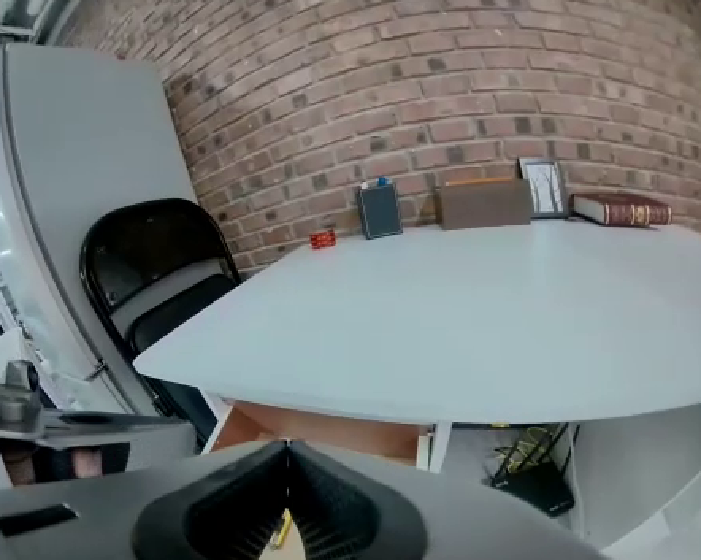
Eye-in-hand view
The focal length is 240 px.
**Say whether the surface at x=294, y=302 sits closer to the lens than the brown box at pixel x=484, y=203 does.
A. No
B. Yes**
B. Yes

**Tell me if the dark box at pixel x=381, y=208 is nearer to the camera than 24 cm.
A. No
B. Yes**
A. No

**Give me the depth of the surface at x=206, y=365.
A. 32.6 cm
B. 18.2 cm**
B. 18.2 cm

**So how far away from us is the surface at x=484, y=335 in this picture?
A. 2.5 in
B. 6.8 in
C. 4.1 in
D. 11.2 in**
B. 6.8 in

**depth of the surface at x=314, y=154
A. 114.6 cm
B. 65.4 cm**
B. 65.4 cm

